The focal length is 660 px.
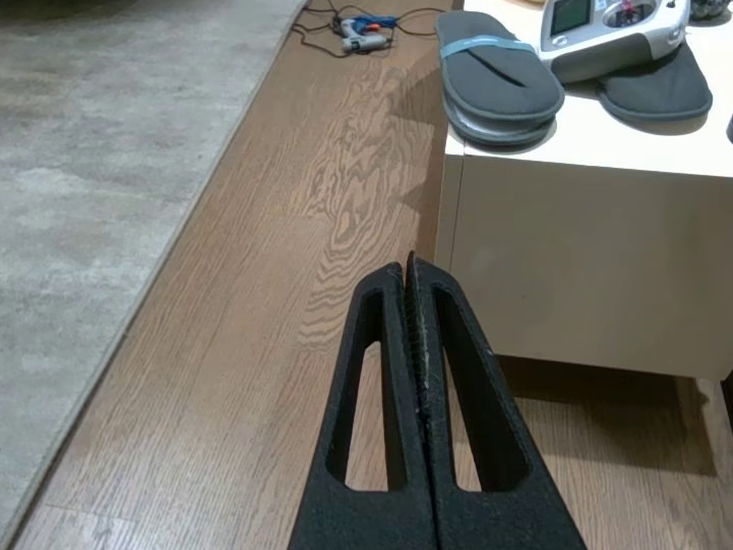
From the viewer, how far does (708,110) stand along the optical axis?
2.247ft

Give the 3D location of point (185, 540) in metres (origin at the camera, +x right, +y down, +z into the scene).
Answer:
(-0.219, 0.319, 0.770)

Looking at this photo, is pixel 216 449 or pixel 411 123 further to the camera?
pixel 411 123

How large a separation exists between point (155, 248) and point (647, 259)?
2.608 ft

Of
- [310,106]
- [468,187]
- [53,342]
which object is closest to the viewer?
[468,187]

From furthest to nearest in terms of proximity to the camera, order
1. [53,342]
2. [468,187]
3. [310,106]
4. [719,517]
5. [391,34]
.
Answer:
[391,34] → [310,106] → [53,342] → [719,517] → [468,187]

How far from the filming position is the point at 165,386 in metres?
0.936

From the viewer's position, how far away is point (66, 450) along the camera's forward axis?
2.814ft

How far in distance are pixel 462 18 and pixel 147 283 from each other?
634mm

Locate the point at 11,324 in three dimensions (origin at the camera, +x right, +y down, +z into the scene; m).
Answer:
(-0.557, 0.077, 1.011)

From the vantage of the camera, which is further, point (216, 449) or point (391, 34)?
point (391, 34)

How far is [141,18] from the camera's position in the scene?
1795 millimetres

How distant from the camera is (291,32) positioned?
1.749 metres

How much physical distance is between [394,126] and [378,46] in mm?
368

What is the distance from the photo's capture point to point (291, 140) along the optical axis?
1388 millimetres

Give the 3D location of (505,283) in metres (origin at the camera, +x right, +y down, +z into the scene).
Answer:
(0.159, 0.009, 0.760)

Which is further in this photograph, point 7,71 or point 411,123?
point 7,71

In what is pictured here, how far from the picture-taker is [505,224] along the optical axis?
70.5cm

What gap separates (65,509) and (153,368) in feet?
0.761

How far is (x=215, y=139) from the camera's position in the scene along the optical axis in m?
1.383

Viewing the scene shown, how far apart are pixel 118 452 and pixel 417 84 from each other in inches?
42.44

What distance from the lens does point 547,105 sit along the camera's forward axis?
2.143ft

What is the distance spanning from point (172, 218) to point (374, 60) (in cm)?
71.8
